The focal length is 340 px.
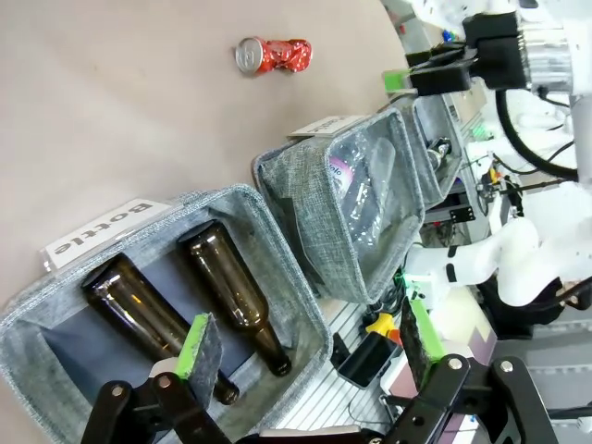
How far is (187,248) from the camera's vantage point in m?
0.313

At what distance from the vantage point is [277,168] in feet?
1.342

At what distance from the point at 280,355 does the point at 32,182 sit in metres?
0.319

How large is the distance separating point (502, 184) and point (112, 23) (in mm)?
2416

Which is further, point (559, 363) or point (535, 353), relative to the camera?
point (535, 353)

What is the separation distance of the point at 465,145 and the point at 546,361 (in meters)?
2.496

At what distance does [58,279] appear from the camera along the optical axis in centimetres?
19.2

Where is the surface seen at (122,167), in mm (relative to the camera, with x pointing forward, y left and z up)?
(308, 177, 60)

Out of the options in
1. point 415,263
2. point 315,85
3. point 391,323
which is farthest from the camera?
point 415,263

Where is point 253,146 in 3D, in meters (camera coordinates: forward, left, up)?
(0.436, 0.056, 0.107)

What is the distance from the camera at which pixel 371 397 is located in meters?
0.767

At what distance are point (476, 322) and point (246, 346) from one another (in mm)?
1018

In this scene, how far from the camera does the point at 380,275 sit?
0.482 metres

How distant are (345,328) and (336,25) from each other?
2.234 feet

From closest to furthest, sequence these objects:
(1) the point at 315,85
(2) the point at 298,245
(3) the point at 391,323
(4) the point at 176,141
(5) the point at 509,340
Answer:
(4) the point at 176,141, (2) the point at 298,245, (1) the point at 315,85, (3) the point at 391,323, (5) the point at 509,340

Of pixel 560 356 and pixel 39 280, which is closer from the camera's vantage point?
pixel 39 280

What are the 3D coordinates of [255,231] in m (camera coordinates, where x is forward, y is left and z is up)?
(0.356, 0.043, -0.005)

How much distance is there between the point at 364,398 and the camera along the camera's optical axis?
0.754m

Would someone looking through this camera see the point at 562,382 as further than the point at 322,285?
Yes

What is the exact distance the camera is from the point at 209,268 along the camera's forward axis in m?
0.322

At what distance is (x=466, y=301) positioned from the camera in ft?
3.511

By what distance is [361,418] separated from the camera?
0.737 meters

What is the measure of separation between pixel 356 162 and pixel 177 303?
39.5cm
